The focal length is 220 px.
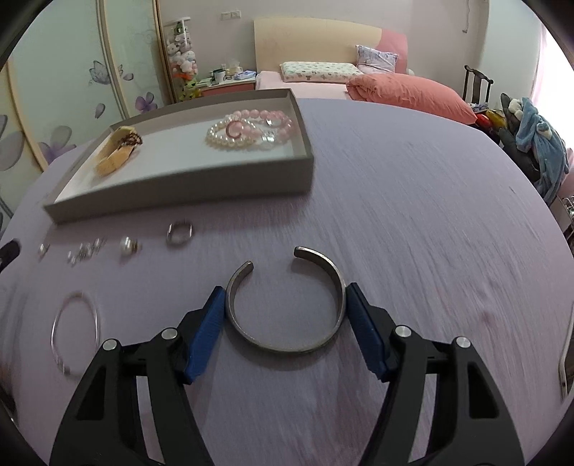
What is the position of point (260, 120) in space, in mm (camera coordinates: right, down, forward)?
(-33, -141, 251)

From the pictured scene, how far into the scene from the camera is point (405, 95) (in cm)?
81.9

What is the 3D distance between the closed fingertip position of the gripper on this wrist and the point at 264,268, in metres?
0.022

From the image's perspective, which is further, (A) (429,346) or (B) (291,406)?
(B) (291,406)

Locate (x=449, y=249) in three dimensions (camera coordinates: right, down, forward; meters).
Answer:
(0.127, 0.013, 0.139)

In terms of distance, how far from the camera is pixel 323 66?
142.1cm

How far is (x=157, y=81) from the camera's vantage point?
138.1cm

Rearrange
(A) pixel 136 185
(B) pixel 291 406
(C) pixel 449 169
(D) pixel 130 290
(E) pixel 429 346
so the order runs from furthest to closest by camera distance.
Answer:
(C) pixel 449 169 → (A) pixel 136 185 → (D) pixel 130 290 → (B) pixel 291 406 → (E) pixel 429 346

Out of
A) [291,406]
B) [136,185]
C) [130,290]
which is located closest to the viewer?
[291,406]

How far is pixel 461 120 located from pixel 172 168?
139.0 cm

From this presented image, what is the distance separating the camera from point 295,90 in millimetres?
1239

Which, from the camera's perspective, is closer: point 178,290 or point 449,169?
point 178,290

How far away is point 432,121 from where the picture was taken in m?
0.309

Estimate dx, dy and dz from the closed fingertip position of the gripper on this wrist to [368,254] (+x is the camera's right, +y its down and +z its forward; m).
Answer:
(0.053, -0.022, 0.011)

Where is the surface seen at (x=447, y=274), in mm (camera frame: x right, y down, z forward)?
(115, 30, 126)

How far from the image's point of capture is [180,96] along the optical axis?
1.637 metres

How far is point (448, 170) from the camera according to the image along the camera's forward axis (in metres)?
0.208

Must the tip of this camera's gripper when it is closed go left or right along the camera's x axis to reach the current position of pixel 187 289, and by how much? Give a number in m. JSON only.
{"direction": "left", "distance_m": 0.063}

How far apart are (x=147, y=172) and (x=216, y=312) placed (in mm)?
196

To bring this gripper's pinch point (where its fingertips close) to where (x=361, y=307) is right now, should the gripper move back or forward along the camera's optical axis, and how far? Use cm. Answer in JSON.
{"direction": "back", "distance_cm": 3.8}

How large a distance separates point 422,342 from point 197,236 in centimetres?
15.0

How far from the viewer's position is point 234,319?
11.1 centimetres

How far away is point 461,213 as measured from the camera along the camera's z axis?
0.163m

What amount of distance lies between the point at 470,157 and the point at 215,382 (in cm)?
40.0

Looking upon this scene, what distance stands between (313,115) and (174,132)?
0.202m

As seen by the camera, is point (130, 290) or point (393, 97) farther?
point (393, 97)

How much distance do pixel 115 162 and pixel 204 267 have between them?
21.7 cm
